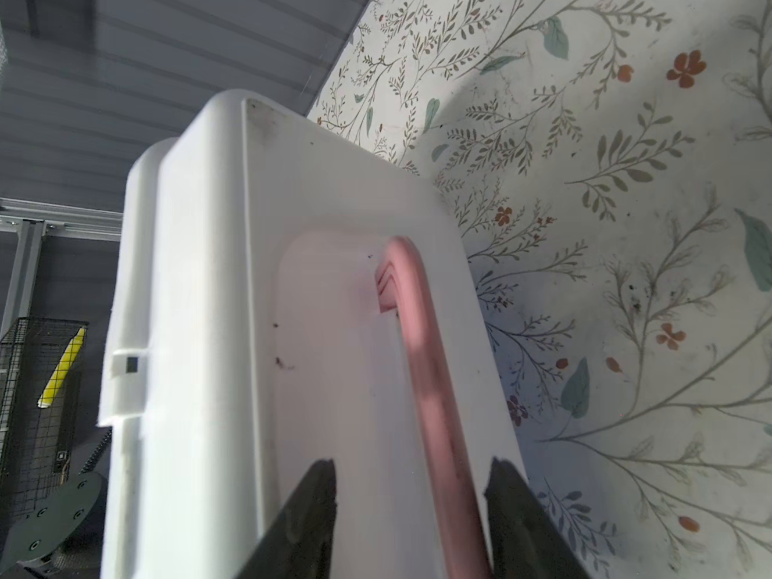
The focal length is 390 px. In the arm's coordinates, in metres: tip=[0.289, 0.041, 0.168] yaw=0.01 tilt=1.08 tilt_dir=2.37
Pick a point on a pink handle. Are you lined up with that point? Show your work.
Pink handle: at (461, 506)
Going straight down, the gripper lands at: (432, 476)
Offset right in the image ≈ 0.009 m
Offset up in the image ≈ -0.004 m
Image right, in the arm's axes = (cos(yaw), sin(yaw)) = (cos(0.01), sin(0.01)) = (1.000, 0.010)
Image up, in the arm's axes = (-sin(yaw), cos(yaw)) = (-0.010, 1.000)
Move = offset right × image right + offset up × image up = 0.009 × (1.000, 0.010) + (-0.004) × (-0.010, 1.000) = (0.009, -0.004) m
Target = tip + move = (0.289, 0.041) + (0.009, -0.004) = (0.298, 0.037) m
Length of the move = √(0.009² + (-0.004)²) = 0.010 m
Lined up (within 0.02 m)? 0.010 < 0.02, so yes
